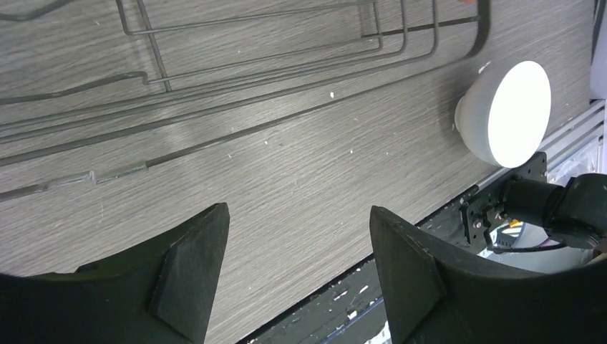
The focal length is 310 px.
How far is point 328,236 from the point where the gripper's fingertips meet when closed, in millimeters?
190

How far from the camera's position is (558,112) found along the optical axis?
50.6 cm

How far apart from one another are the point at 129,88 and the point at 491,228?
494 mm

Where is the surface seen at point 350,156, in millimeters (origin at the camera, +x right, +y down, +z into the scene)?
(49, -17, 324)

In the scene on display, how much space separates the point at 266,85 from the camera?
0.267 metres

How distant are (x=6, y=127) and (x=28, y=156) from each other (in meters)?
0.020

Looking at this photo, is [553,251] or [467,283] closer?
[467,283]

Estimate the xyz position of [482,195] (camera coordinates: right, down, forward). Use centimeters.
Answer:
(25.2, 3.2, 43.4)

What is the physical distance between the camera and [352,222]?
1.124 ft

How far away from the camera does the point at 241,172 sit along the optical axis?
0.891 feet

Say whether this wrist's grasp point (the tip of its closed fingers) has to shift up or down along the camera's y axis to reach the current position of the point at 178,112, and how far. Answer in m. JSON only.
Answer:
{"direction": "up", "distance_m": 0.065}

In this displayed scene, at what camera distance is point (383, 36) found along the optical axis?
0.314m

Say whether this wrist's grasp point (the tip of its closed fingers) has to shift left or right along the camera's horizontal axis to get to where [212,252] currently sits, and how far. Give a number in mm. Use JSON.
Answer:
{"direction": "left", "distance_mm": 33}

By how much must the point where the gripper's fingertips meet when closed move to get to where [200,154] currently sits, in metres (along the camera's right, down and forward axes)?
(-0.081, -0.033, 0.103)

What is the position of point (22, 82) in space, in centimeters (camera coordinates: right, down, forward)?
(-17.7, -5.7, 19.3)

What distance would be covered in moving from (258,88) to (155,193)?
120 mm

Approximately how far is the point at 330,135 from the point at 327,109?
2.5 centimetres

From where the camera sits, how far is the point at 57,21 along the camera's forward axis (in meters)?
0.195

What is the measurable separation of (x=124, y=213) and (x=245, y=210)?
0.096 metres

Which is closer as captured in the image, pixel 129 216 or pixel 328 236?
pixel 129 216

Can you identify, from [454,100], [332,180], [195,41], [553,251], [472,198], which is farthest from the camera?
[553,251]

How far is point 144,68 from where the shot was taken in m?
0.222

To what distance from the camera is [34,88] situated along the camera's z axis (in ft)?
0.643

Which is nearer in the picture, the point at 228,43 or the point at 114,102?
the point at 114,102

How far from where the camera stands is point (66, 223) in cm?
21.8

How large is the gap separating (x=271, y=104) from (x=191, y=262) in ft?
0.634

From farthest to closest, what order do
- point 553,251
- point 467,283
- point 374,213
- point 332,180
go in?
1. point 553,251
2. point 332,180
3. point 374,213
4. point 467,283
